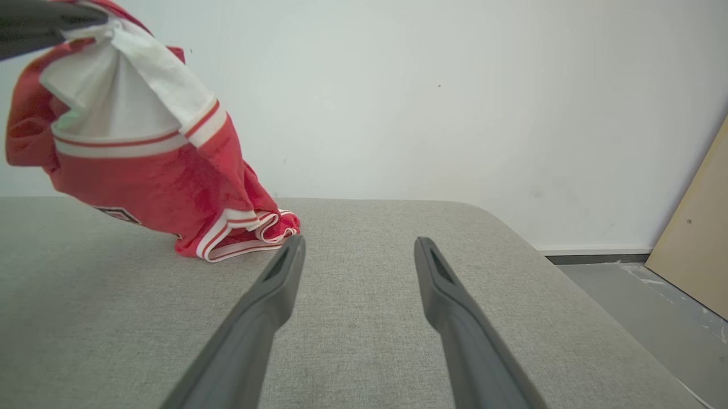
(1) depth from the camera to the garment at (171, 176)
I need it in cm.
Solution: 23.6 centimeters, roughly.
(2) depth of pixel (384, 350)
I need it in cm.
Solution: 22.5 centimeters, roughly.
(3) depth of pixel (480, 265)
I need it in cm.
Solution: 34.9 centimeters, roughly.
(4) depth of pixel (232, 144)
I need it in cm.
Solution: 22.1 centimeters, roughly.
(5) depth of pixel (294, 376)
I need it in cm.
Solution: 19.9 centimeters, roughly.
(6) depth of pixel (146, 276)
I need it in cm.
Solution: 27.8 centimeters, roughly.
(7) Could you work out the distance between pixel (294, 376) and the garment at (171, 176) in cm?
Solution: About 19.0 centimeters, straight-line.
